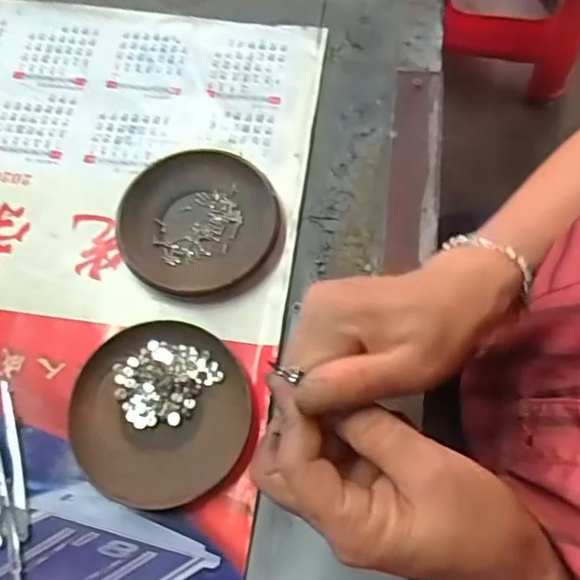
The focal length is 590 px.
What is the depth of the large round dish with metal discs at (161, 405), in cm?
38.3
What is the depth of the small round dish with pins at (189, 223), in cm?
42.7
